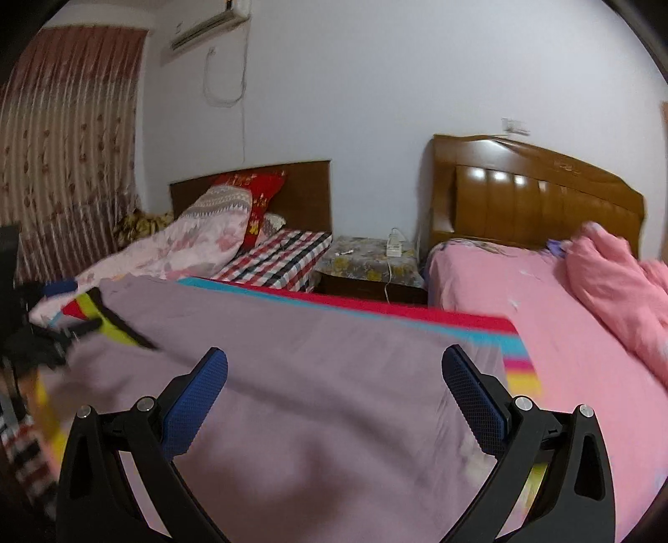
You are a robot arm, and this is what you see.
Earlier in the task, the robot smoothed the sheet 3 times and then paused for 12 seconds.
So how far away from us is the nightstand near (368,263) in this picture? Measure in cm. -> 123.4 cm.
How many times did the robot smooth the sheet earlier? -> 3 times
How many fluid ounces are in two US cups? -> Two US cups hold 16 US fluid ounces.
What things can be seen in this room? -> There are two beds with headboards, pillows, bedding, a nightstand, a patterned curtain, a wall-mounted air conditioner and a robot gripper.
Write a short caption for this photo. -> A robot's grippers reach over a lavender sheet with a colourful striped border in a bedroom.
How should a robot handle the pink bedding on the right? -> Grip a loose fold gently and lift it slowly so the fabric doesn't snag or tear.
